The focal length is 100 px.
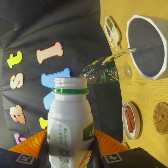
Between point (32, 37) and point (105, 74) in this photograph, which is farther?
point (32, 37)

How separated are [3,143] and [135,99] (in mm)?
2010

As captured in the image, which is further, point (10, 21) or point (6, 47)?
point (6, 47)

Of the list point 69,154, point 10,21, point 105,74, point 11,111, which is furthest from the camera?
point 11,111

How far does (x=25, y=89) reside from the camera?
3.092 ft

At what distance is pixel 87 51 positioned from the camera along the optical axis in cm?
81.9

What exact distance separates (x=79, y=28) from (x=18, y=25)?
0.64 m

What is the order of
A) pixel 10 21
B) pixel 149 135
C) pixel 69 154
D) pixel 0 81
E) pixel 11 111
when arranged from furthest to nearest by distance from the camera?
pixel 0 81, pixel 11 111, pixel 10 21, pixel 149 135, pixel 69 154

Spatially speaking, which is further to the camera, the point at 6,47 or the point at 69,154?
the point at 6,47

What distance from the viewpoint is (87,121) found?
9.3cm

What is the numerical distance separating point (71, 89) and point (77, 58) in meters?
0.78

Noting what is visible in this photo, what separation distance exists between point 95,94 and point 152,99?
1.827 ft

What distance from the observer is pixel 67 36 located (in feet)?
2.82

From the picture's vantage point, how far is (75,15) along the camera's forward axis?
0.73 metres

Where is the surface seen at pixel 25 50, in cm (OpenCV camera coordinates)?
(-64.6, -44.6, 99.6)

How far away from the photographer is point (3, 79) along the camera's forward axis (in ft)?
3.54

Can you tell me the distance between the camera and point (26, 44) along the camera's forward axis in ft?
3.08

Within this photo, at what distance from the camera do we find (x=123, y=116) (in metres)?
0.44

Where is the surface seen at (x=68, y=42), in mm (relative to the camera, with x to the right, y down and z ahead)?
(-127, -431, 858)

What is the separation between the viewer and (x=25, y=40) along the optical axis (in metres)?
0.92

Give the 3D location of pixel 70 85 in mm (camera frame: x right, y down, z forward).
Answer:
(-12, 1, 92)

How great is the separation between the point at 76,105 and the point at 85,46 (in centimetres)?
82.7

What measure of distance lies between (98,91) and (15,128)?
1.07m
